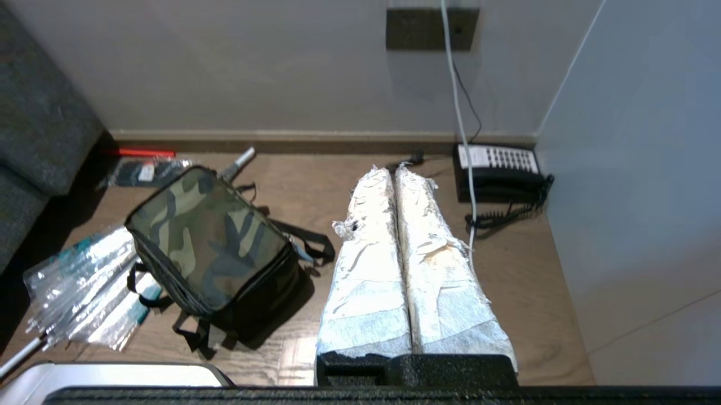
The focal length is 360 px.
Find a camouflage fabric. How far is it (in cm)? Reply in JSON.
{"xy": [218, 239], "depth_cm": 68.6}
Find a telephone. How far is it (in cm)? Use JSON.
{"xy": [509, 180], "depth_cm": 88.5}
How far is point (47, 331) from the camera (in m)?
0.74
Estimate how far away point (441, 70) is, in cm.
80.5
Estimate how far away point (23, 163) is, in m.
0.74
